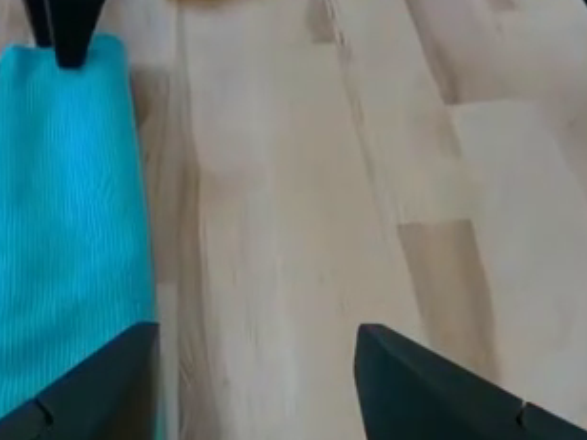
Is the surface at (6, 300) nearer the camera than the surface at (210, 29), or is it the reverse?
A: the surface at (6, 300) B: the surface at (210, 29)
A
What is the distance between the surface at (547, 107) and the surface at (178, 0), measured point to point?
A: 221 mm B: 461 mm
A
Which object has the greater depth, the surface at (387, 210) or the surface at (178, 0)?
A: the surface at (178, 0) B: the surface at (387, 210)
A
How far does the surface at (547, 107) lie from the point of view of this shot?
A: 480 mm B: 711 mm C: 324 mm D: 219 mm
C
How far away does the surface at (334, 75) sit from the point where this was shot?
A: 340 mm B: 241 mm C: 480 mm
A
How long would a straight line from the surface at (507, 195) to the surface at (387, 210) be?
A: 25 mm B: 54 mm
B
